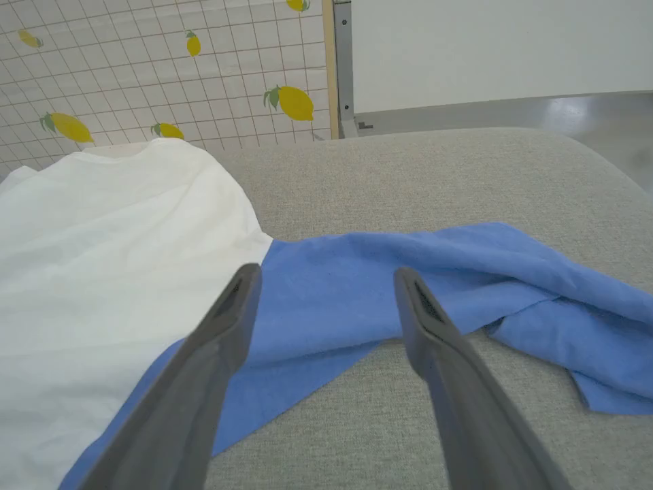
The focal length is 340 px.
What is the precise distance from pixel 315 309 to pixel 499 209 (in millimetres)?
182

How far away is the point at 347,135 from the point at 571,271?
815 millimetres

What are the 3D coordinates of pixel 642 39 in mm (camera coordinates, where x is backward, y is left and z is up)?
(-905, -878, 570)

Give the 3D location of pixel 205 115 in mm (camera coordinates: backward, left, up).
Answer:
(-834, 306, 329)

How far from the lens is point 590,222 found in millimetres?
271

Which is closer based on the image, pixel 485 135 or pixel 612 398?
pixel 612 398

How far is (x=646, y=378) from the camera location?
17.3cm

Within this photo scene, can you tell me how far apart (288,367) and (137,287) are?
129 mm

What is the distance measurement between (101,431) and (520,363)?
0.761 ft

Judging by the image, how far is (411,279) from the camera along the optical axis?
0.330ft

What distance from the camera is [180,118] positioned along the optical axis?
0.837 meters

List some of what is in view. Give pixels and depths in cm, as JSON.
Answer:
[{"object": "lemon-patterned tiled wall", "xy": [118, 67], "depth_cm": 74.0}, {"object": "white panel", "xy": [526, 47], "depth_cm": 91.7}]

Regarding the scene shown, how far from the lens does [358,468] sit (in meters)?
0.159

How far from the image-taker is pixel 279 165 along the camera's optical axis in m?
0.349

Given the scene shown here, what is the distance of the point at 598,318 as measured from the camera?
19.3cm

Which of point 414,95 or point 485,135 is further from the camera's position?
point 414,95

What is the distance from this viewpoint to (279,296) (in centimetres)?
21.6

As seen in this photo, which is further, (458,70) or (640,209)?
(458,70)
